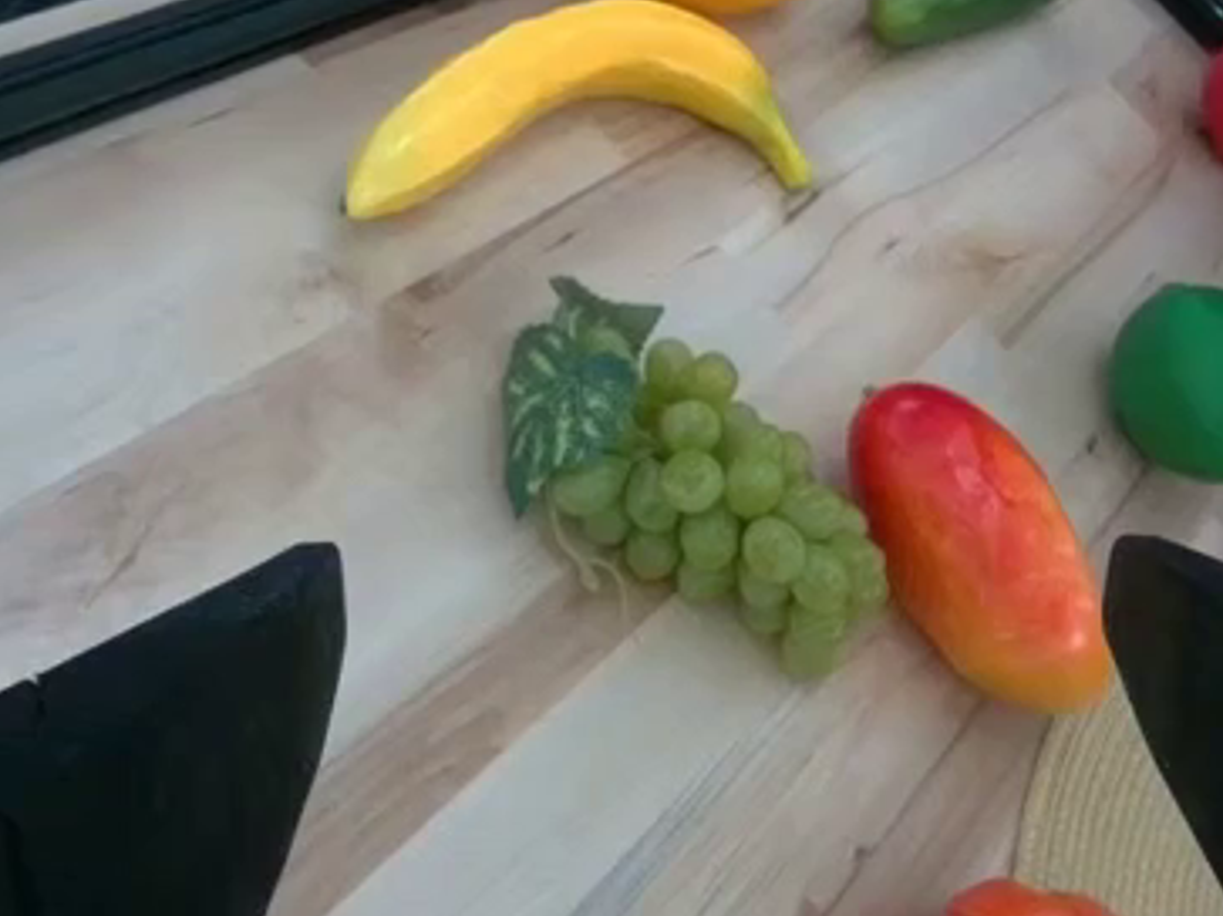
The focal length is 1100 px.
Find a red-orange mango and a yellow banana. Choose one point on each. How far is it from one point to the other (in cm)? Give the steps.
Red-orange mango: pixel (982, 543), depth ≈ 34.3 cm
Yellow banana: pixel (564, 89), depth ≈ 39.4 cm
Gap across the image ≈ 20.7 cm
Depth gap = 39.4 - 34.3 = 5.1 cm
Distance = √(gap across the image² + depth gap²) = √(20.7² + 5.1²) = 21.3 cm
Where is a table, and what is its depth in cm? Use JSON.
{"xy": [45, 426], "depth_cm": 29.4}
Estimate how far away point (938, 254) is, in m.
0.473
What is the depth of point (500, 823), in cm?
29.6
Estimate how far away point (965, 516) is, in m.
0.345
